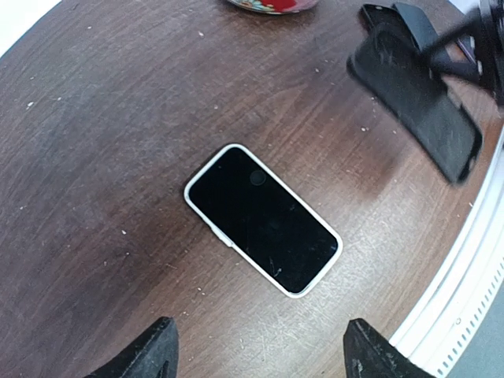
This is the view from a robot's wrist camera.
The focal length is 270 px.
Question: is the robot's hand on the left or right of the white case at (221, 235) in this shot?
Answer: right

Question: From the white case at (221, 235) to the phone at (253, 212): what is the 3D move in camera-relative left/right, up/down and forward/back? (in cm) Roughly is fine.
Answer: 3 to the right, then 2 up, then 1 forward

